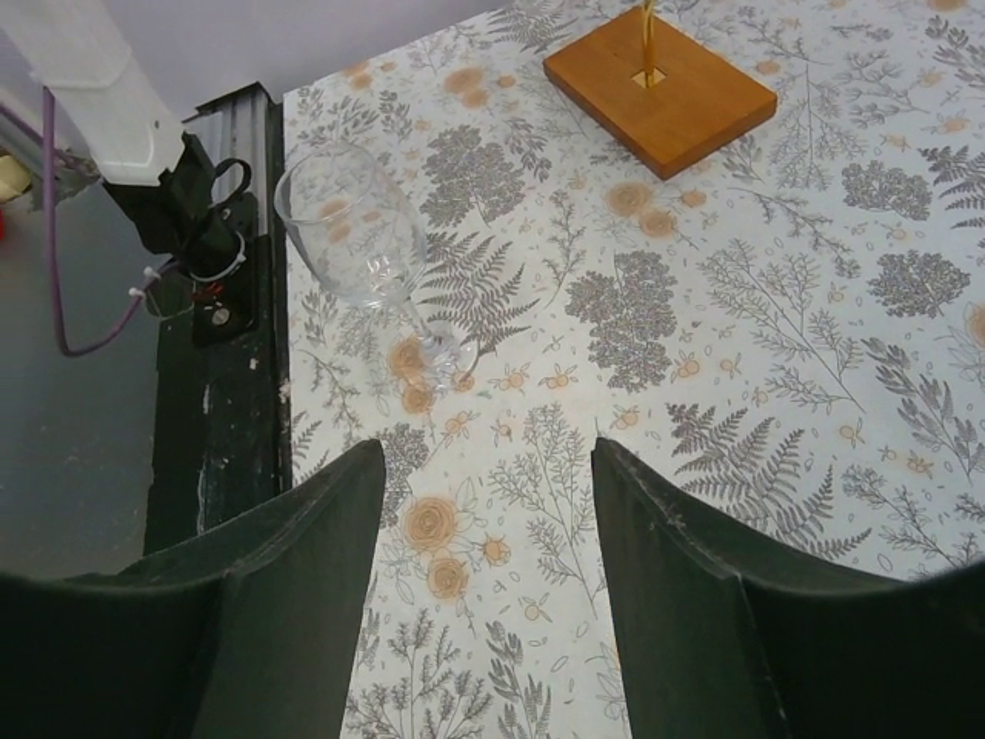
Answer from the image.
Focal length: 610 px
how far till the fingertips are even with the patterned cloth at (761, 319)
Looks like 23.9 centimeters.
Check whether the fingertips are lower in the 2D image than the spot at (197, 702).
No.
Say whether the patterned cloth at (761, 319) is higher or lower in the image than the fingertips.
The patterned cloth at (761, 319) is higher in the image.
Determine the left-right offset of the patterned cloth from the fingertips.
I'd say 19.9 centimeters to the right.
